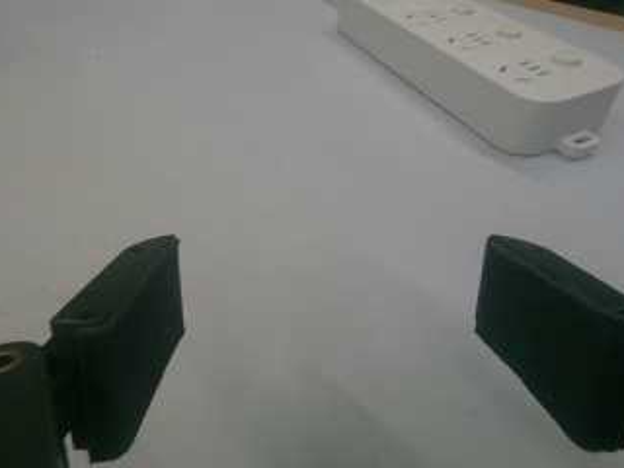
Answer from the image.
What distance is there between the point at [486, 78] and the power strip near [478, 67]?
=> 1.0 cm.
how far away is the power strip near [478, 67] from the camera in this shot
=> 22.6 cm.
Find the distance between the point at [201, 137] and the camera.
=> 23.4 cm.
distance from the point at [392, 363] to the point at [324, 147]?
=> 12.6 cm.
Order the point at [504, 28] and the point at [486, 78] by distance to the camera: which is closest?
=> The point at [486, 78].
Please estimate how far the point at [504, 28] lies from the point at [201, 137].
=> 19.0 cm.
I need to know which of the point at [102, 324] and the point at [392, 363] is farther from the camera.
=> The point at [392, 363].
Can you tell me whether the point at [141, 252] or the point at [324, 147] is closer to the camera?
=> The point at [141, 252].
